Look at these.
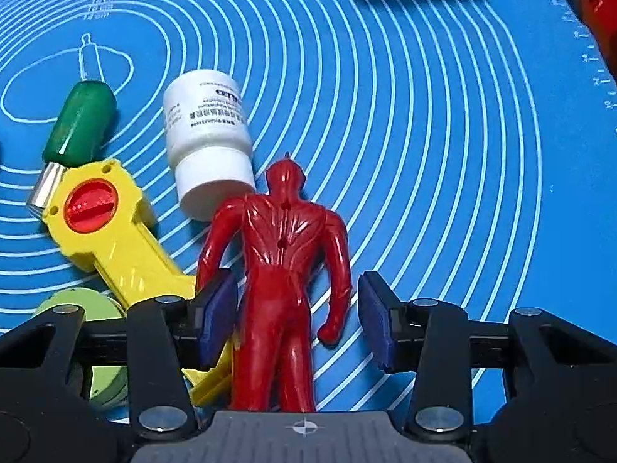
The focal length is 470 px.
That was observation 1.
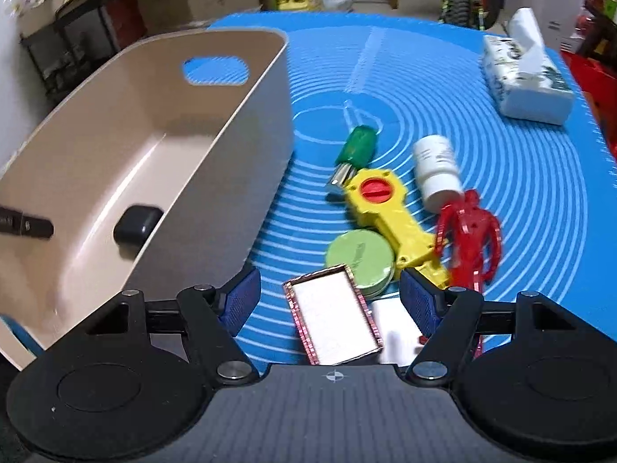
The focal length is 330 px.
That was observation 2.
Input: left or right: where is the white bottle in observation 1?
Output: left
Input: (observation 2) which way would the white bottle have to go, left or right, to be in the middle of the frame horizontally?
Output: left
